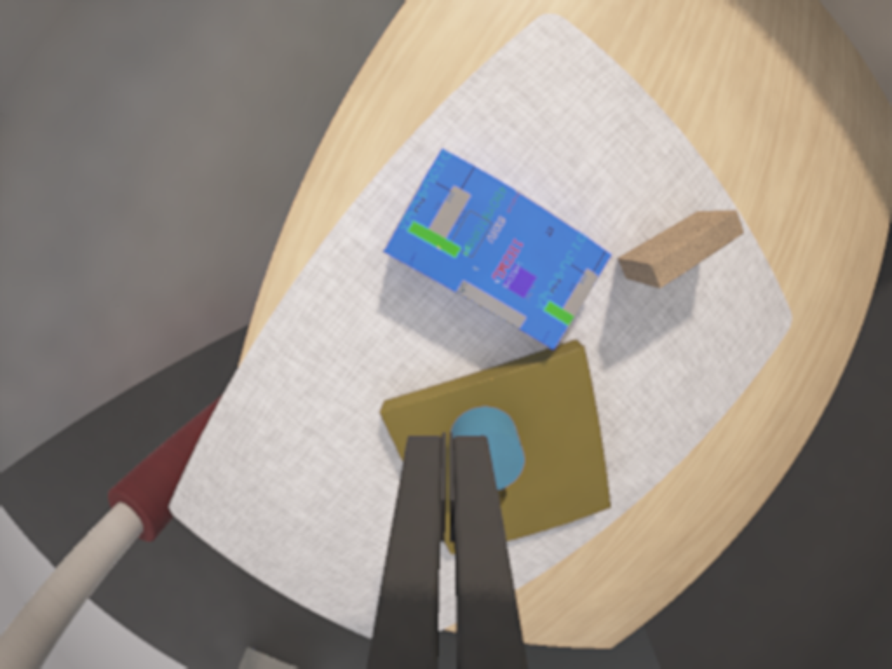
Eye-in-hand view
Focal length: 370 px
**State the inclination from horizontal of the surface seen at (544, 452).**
0 deg.

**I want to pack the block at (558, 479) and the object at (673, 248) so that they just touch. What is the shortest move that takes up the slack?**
6 cm.

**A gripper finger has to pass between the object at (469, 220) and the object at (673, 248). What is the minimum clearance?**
2 cm.

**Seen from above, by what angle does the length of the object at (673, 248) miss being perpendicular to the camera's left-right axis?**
57 deg.

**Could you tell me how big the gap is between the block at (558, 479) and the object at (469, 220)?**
1 cm.

